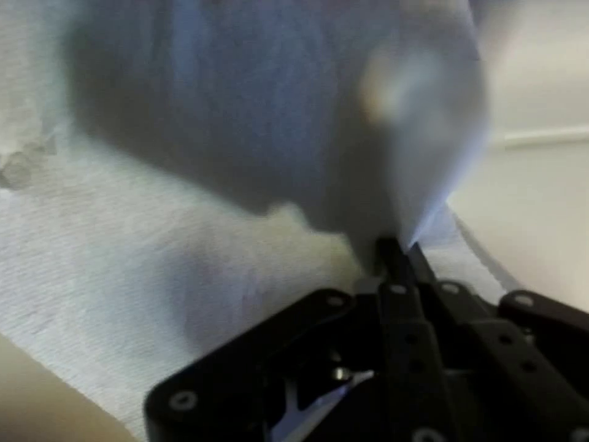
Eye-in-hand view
the tissue at (103, 246) distance to camera: 15.6 centimetres
lens-to-point (424, 158) distance: 14.8 centimetres
Distance (the tissue at (103, 246), point (130, 167)): 3.0 centimetres
point (145, 145) depth estimate: 14.2 centimetres
range to point (438, 169): 15.0 centimetres
